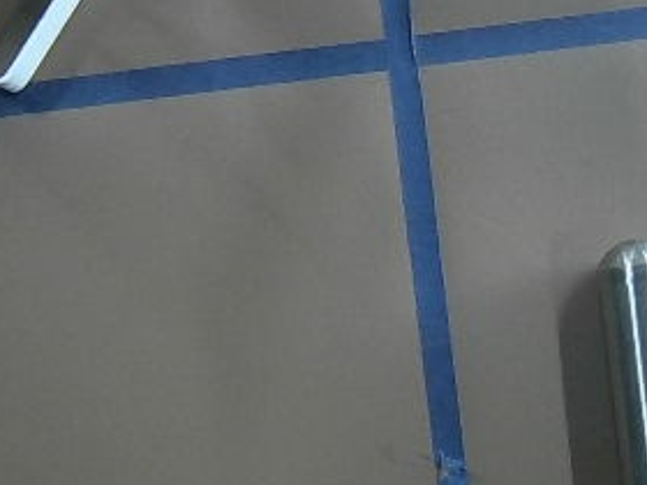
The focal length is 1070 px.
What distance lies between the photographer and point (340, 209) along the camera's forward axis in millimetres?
345

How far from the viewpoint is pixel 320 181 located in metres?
0.346

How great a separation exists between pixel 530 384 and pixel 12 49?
0.636ft

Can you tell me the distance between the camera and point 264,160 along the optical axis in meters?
0.347

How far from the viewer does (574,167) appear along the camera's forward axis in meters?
0.340

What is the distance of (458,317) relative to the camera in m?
0.340

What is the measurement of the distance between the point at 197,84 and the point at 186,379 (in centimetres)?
9.4

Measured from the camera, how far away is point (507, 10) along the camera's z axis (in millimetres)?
344

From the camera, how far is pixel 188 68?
35.1 cm

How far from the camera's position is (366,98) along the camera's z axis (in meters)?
0.346

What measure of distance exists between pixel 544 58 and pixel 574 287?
2.87 inches

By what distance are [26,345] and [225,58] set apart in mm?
111

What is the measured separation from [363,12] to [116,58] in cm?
7.9

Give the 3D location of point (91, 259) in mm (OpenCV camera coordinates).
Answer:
(-73, 6, 350)

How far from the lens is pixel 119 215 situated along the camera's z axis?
350 mm

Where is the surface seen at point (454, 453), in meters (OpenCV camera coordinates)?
(0.042, 0.067, 0.337)

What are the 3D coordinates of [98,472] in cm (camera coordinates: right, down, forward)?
(-7.2, 7.4, 34.5)

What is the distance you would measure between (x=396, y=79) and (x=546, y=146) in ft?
0.171
